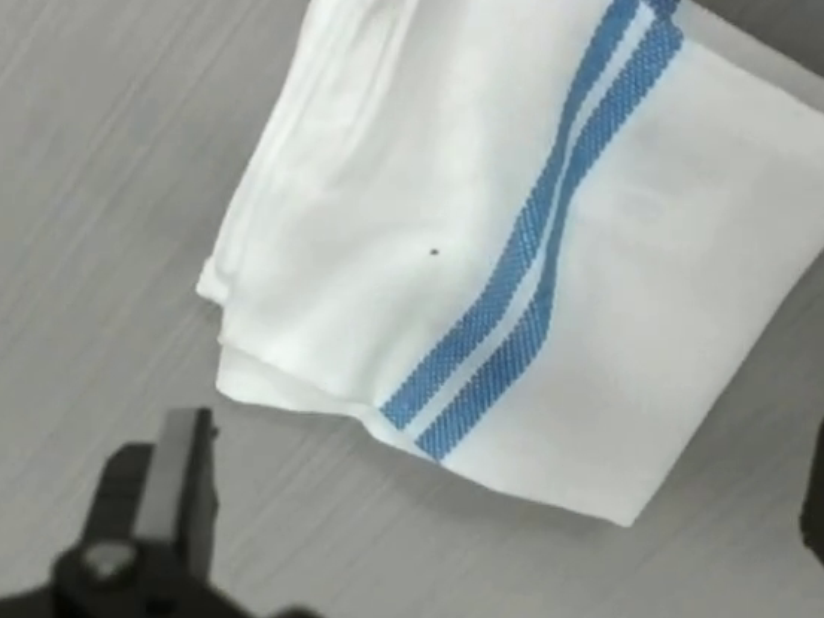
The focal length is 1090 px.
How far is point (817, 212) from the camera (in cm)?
30.8
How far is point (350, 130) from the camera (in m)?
0.302
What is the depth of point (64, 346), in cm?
34.9
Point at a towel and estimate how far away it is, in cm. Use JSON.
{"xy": [556, 180], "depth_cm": 30.2}
